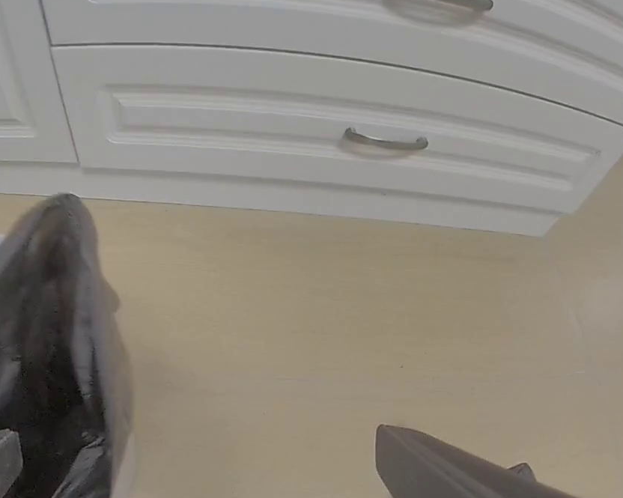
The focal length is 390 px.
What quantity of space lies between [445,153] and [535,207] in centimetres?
22.6

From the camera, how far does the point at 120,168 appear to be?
488 millimetres

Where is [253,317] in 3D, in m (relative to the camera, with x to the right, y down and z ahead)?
(-0.071, 0.088, 0.488)

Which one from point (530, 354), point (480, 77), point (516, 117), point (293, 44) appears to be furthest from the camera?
point (530, 354)

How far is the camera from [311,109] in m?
0.45

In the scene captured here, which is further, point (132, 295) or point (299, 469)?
point (132, 295)

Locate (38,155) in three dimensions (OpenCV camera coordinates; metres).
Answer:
(-0.364, -0.132, 0.431)

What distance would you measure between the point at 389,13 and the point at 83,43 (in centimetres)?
31.7

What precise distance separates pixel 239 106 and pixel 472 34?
27.0 cm

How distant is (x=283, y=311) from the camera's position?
1.651ft

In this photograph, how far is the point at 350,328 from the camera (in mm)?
514

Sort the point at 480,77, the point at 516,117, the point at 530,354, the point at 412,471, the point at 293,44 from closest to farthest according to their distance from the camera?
1. the point at 412,471
2. the point at 293,44
3. the point at 480,77
4. the point at 516,117
5. the point at 530,354

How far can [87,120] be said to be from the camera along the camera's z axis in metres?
0.41

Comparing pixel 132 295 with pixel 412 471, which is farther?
pixel 132 295

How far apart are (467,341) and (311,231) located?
0.890 ft

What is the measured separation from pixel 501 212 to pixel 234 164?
0.44 meters

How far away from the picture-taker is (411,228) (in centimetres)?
64.6

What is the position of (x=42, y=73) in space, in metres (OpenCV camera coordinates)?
(-0.292, -0.206, 0.342)

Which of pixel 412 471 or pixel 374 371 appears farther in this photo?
pixel 374 371

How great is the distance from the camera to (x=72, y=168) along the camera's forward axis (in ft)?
1.54

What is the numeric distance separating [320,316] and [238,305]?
107 mm

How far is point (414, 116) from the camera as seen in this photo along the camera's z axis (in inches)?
18.51

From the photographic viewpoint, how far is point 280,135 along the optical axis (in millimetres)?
472
